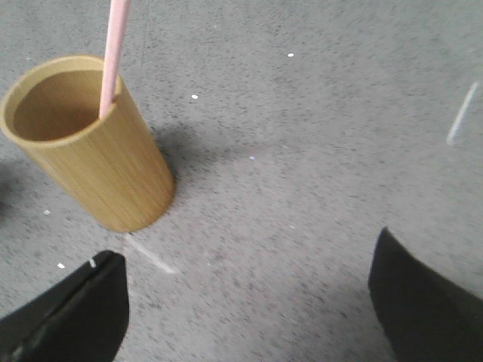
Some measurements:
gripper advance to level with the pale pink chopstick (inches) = 4.1
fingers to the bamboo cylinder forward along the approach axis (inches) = 5.6
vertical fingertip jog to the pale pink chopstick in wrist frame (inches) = up by 2.6
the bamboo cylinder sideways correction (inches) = left by 3.7
